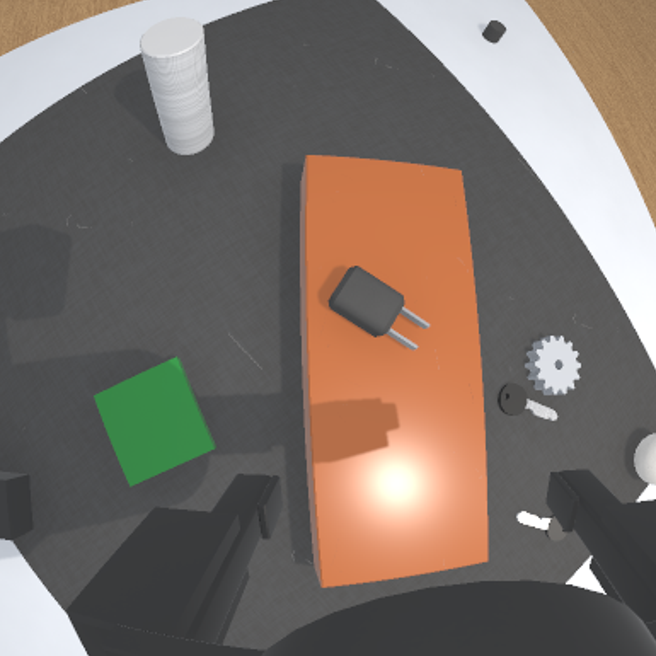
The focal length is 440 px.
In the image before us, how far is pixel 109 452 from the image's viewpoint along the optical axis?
0.217m

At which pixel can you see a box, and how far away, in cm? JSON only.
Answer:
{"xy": [382, 389], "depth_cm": 21.0}

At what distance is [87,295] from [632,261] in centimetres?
39.7

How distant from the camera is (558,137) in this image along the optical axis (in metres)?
0.307

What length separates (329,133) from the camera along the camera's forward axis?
0.895ft

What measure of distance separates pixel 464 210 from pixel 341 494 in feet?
0.556

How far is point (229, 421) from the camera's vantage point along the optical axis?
0.753 ft

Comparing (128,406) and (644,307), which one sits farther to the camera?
(644,307)

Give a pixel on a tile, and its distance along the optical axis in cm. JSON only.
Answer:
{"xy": [154, 421], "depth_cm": 21.4}

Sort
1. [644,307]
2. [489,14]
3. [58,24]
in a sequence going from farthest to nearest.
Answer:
[58,24]
[489,14]
[644,307]

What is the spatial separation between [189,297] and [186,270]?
0.017 metres

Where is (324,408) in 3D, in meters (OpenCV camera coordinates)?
(-0.002, 0.038, 0.204)

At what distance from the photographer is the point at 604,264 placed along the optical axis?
0.946 ft

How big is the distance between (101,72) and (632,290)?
446 millimetres

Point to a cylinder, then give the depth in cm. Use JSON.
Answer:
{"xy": [179, 82], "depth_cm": 19.0}

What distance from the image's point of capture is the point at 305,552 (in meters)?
0.220

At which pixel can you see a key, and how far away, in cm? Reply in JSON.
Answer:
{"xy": [522, 402], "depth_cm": 25.1}

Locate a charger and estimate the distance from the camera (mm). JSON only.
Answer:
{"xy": [372, 305], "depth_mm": 199}

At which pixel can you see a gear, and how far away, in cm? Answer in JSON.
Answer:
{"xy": [552, 365], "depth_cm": 25.1}

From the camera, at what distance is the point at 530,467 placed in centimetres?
24.8

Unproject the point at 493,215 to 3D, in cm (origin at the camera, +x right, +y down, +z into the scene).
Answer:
(11.1, -8.0, 27.9)

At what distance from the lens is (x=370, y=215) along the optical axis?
0.746 feet

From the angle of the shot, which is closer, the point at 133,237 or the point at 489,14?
the point at 133,237
